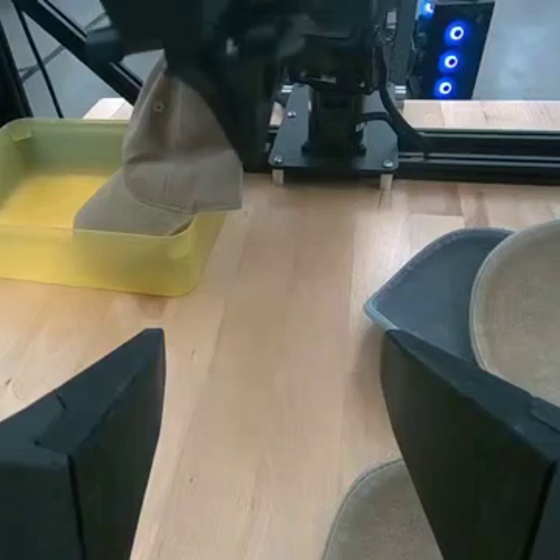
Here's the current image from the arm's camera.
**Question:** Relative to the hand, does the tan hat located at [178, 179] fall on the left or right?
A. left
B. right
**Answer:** A

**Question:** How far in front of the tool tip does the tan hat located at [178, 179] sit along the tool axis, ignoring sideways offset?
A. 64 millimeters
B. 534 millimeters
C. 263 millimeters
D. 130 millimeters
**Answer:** C

